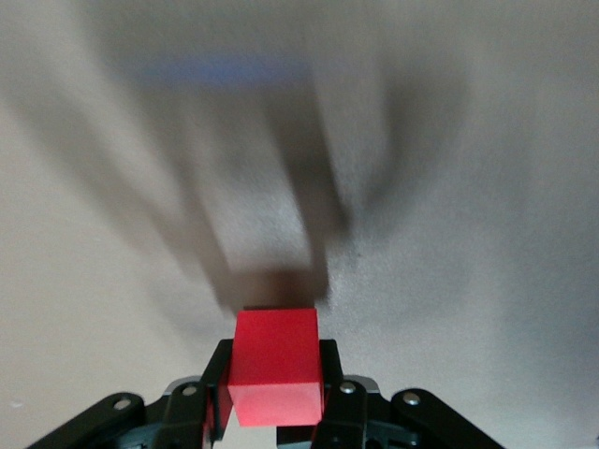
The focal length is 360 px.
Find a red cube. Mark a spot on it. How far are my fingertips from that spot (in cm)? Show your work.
Where the fingertips would meet: at (278, 357), depth ≈ 16.4 cm
Red cube: at (275, 376), depth ≈ 13.3 cm
Forward = object depth − fingertip depth = 13.3 − 16.4 = -3.1 cm
Right of the fingertips ≈ 0.1 cm
Down from the fingertips ≈ -0.4 cm
Total distance = √(forward² + right² + down²) = √((-3.1)² + 0.1² + (-0.4)²) = 3.1 cm
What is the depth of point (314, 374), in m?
0.133
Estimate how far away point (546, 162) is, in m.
0.128
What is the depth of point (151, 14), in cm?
9.7
